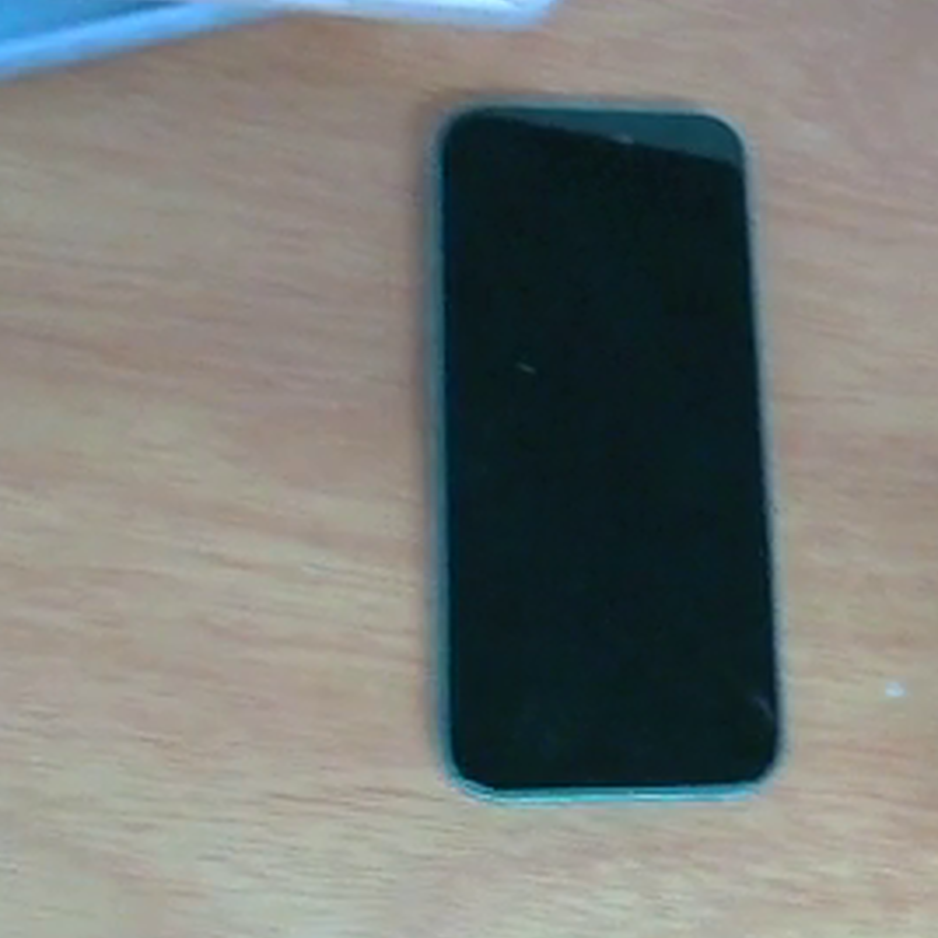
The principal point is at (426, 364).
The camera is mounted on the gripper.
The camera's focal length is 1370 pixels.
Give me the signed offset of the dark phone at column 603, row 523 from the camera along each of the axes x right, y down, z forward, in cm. 3.7, 3.3, 28.4
